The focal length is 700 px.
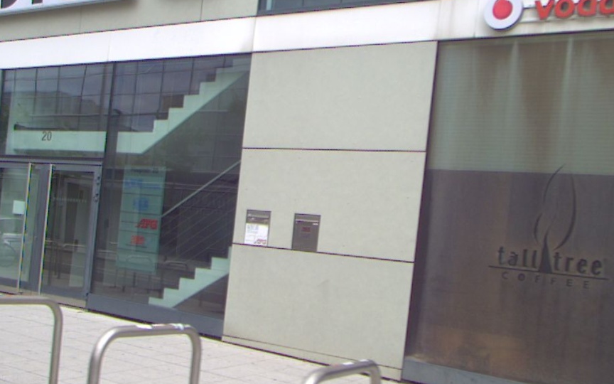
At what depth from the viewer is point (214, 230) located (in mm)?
17908

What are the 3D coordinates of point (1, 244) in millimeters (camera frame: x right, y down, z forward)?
(-5453, 900, 12307)

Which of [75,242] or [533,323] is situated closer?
[533,323]

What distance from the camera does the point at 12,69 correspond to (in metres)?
12.1

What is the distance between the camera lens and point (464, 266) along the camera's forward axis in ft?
25.6

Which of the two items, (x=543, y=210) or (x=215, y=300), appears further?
(x=215, y=300)

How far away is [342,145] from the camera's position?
8705mm

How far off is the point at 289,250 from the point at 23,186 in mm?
6194

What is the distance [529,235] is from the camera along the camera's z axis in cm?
752

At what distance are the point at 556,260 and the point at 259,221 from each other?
3.73 meters

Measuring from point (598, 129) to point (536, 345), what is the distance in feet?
7.28

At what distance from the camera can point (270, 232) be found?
29.8 ft

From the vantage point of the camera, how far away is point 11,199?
40.9ft

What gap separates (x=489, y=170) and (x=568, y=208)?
905 mm

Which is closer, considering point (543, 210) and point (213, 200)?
point (543, 210)

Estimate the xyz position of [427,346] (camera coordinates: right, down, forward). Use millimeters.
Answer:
(1367, 1696, 7909)

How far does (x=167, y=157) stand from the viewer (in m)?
11.3

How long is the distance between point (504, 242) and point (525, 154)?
93cm

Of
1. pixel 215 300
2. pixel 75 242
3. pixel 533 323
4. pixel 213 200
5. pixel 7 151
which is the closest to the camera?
pixel 533 323

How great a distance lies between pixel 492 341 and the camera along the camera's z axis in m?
7.58

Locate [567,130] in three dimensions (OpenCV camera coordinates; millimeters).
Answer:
(2699, -598, 7492)

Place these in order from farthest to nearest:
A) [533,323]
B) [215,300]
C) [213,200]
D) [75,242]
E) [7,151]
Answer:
[213,200] → [75,242] → [7,151] → [215,300] → [533,323]

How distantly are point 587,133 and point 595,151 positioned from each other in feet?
0.64
